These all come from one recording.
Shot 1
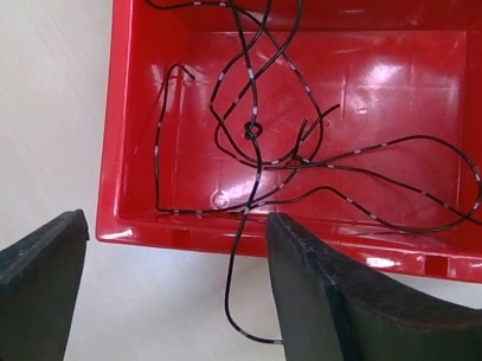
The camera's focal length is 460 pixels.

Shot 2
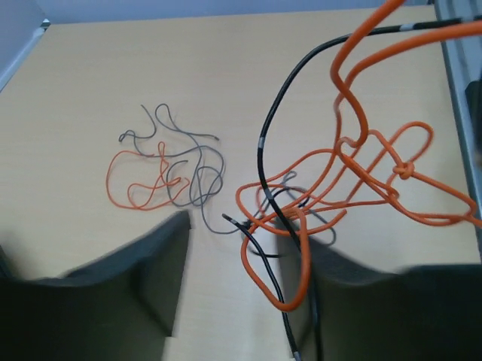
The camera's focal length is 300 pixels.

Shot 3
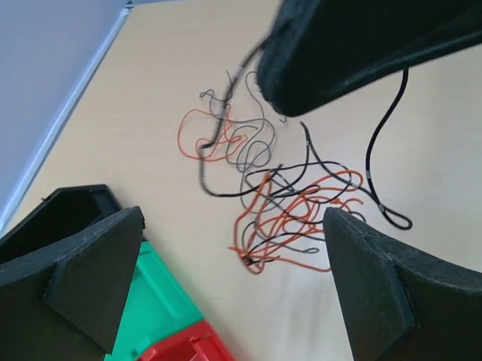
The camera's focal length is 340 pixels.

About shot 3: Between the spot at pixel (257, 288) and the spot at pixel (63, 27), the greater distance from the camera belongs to the spot at pixel (63, 27).
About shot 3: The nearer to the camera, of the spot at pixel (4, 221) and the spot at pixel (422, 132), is the spot at pixel (422, 132).
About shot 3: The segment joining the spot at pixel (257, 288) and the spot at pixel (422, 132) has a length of 26.8 centimeters.
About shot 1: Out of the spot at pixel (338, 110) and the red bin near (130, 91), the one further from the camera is the spot at pixel (338, 110).
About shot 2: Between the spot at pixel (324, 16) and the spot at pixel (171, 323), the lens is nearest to the spot at pixel (171, 323).
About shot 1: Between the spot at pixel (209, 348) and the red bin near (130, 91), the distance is 14.5 centimeters.
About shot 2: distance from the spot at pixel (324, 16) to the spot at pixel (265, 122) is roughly 24.8 centimeters
